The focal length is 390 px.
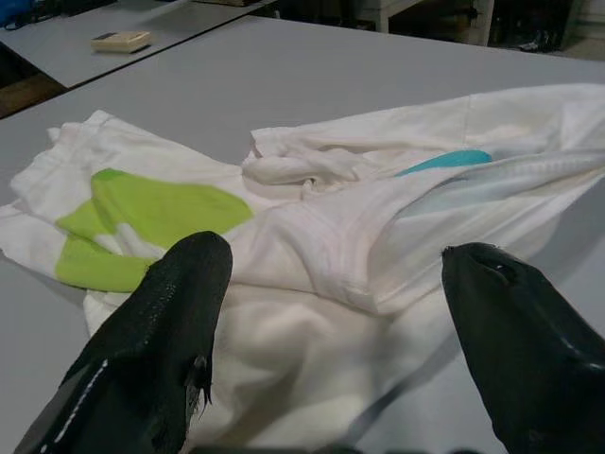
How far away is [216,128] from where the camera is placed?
0.381 meters

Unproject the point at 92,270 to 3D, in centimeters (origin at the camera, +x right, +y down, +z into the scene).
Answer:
(-13.9, 2.6, 24.9)

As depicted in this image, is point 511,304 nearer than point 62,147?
Yes

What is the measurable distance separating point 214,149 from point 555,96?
269 mm

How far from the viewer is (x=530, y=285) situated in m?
0.071

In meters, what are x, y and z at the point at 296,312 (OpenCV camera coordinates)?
(-0.004, 0.036, 0.169)

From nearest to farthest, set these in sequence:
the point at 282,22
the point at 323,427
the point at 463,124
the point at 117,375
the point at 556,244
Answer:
the point at 117,375 → the point at 323,427 → the point at 556,244 → the point at 463,124 → the point at 282,22

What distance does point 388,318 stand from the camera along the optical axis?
17.5 centimetres

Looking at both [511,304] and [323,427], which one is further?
[323,427]

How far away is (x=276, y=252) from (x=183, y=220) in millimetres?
109

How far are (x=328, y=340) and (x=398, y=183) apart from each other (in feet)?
0.279

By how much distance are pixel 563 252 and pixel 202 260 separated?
0.660ft

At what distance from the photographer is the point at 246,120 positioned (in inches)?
15.00

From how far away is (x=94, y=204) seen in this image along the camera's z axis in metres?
0.307

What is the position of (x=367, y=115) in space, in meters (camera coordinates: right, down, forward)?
(0.054, -0.099, 0.331)

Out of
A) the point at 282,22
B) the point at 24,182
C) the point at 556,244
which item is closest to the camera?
the point at 556,244

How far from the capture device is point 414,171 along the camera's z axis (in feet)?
0.662

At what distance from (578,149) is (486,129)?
0.261 ft

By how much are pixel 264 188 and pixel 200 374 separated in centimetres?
22.2

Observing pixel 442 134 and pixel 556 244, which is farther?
pixel 442 134

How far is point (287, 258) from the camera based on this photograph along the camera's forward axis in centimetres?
17.7

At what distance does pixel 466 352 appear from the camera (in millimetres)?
90

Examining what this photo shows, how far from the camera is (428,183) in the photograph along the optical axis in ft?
0.623
